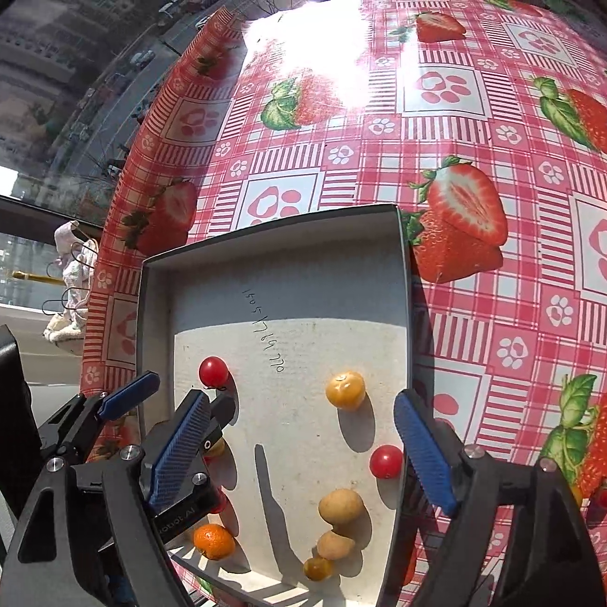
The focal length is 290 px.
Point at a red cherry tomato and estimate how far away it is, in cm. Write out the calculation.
Position in the image: (213, 370)
Endpoints: (198, 370), (230, 374)
Size in pixels = √((230 - 198)² + (374 - 370)²) = 32 px
True size ≈ 2.3 cm
Depth = focal length · true size / size in pixels = 290 · 2.3 / 32 = 20.8 cm
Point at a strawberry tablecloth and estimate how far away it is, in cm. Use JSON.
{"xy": [448, 117], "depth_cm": 15.0}
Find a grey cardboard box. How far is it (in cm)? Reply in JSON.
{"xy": [271, 228], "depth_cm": 16.4}
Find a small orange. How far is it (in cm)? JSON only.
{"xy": [213, 540], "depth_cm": 17.7}
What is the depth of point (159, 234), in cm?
25.3
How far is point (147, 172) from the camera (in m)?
0.239
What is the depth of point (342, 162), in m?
0.186
